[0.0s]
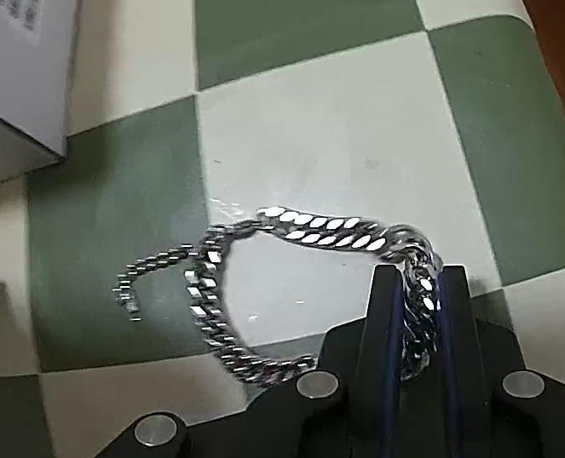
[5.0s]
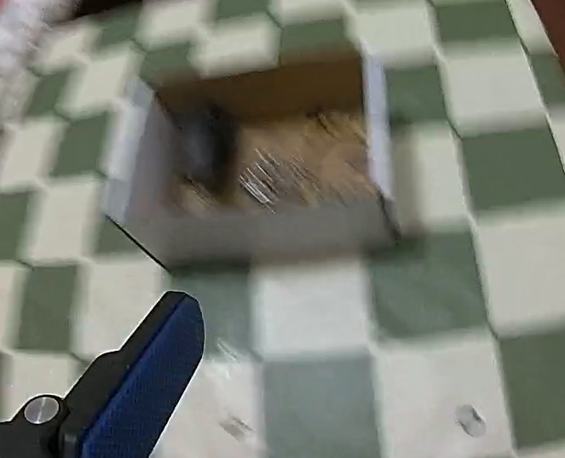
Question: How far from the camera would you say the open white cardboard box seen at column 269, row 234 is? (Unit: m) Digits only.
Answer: 0.345

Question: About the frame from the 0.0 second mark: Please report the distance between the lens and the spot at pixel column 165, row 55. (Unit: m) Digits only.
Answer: 0.175

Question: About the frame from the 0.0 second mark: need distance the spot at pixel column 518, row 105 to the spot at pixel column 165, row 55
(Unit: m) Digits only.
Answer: 0.119

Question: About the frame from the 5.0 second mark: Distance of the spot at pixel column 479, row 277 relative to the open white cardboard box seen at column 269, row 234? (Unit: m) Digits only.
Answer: 0.141

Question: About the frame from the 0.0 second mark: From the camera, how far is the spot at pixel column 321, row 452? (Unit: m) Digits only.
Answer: 0.074

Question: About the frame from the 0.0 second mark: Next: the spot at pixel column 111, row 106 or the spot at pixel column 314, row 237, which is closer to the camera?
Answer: spot at pixel column 314, row 237

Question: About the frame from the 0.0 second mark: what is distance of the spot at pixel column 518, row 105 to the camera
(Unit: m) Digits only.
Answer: 0.137

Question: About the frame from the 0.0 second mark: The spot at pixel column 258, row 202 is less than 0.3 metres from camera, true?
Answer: yes

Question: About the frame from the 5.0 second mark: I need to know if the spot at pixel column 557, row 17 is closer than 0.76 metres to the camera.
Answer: no

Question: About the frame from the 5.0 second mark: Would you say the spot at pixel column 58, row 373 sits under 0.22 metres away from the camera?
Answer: no

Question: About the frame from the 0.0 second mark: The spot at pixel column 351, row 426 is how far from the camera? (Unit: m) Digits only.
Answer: 0.078

